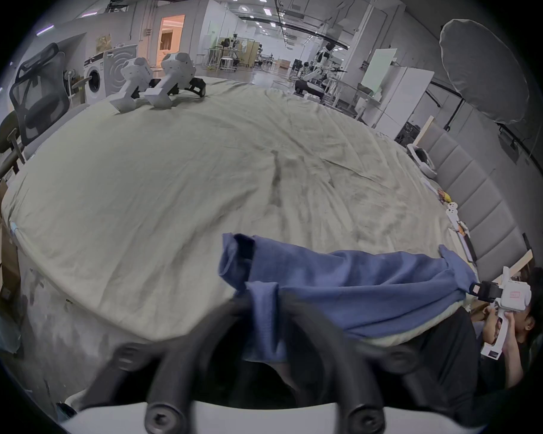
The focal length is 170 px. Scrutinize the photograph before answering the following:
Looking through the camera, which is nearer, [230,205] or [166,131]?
[230,205]

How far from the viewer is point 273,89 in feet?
2.57

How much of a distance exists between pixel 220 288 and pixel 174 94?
2.122ft

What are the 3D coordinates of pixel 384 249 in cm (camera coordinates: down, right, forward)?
(5.4, 19.2, 24.5)

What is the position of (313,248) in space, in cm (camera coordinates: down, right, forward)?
(3.9, 5.3, 20.5)

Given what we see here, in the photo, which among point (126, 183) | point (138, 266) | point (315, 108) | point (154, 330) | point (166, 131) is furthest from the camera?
point (315, 108)

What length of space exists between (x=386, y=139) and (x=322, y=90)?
3.36 meters

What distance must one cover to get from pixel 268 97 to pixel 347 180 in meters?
0.55

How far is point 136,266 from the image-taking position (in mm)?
131

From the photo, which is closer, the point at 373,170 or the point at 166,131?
the point at 166,131

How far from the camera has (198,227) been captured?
0.591 ft

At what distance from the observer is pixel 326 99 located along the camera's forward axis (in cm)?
366.3

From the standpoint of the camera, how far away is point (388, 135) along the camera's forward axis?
239.1 centimetres

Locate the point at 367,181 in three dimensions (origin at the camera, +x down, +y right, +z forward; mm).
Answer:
(-88, 235, 369)

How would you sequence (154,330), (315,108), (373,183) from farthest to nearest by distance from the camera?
(315,108) > (373,183) > (154,330)

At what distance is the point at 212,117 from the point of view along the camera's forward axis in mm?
360

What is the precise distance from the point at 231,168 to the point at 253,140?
112mm

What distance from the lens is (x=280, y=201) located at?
0.24 meters

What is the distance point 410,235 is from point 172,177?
18.70 inches

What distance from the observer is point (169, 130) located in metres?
0.29

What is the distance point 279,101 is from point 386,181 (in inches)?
20.15

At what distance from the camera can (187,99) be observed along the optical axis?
1.398 feet
